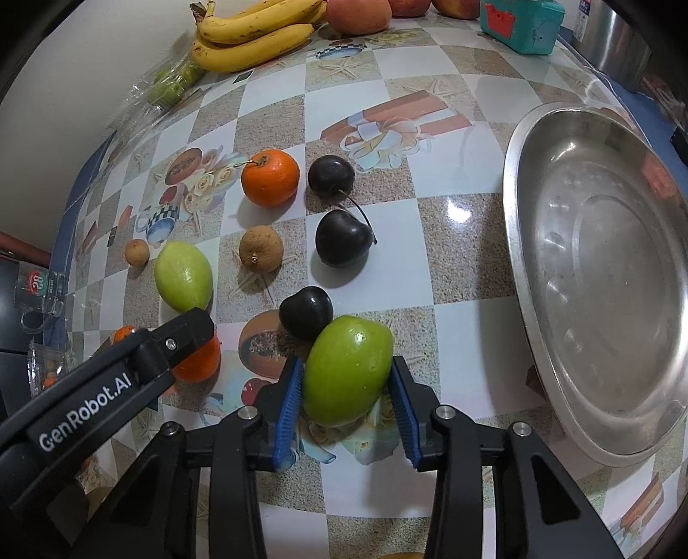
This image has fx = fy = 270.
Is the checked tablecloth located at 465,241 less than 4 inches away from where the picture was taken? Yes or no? No.
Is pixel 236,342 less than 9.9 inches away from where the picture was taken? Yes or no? Yes.
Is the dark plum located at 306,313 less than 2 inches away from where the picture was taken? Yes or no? No.
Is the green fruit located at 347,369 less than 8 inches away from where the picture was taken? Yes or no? Yes.
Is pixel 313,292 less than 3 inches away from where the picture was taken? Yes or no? No.
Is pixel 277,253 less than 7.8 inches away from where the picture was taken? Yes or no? Yes.
